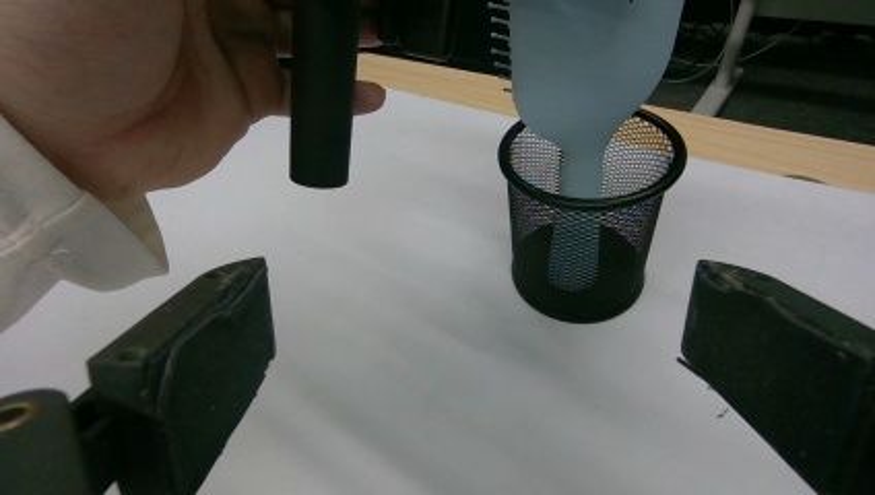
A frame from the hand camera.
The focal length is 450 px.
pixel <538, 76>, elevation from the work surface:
152 mm
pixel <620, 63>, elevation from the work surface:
154 mm
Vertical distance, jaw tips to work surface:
153 mm
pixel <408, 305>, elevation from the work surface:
0 mm
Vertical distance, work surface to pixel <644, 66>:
150 mm
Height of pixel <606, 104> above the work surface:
138 mm
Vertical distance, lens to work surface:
240 mm
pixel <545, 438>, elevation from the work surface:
0 mm
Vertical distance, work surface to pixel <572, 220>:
85 mm
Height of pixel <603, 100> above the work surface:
139 mm
